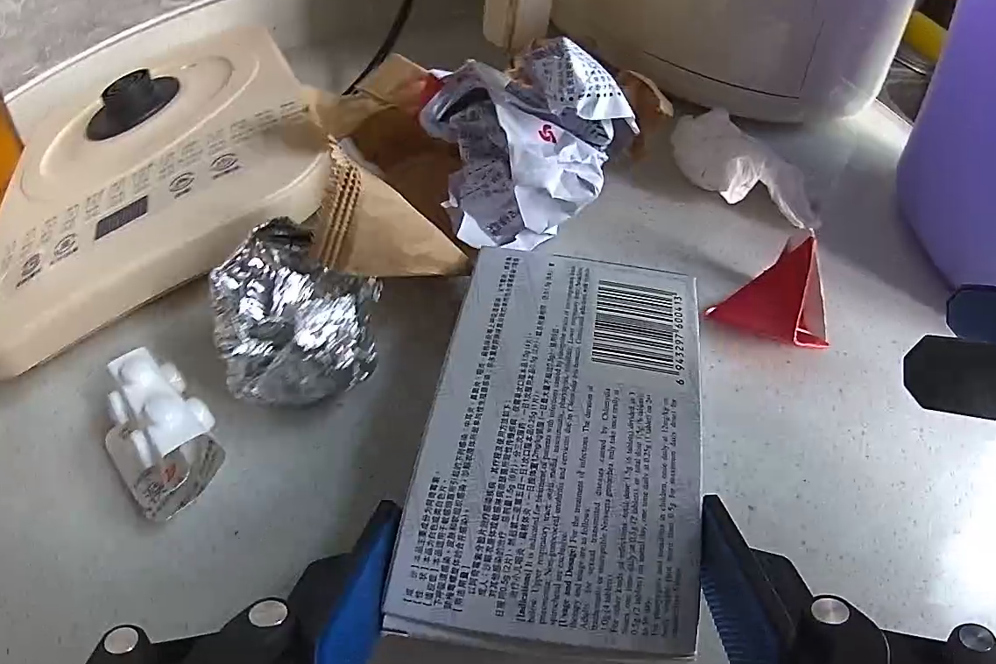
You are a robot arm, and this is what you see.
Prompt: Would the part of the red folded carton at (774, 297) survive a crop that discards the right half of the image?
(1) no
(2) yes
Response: (1) no

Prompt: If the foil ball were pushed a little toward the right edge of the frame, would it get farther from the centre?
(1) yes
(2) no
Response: (2) no

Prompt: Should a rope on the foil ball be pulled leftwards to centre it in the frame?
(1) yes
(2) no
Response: (2) no

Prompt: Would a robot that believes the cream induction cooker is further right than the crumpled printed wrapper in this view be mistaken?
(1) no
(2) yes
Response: (2) yes

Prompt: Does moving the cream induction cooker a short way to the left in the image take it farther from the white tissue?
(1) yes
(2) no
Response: (1) yes

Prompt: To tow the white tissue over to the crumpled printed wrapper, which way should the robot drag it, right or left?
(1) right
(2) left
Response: (2) left

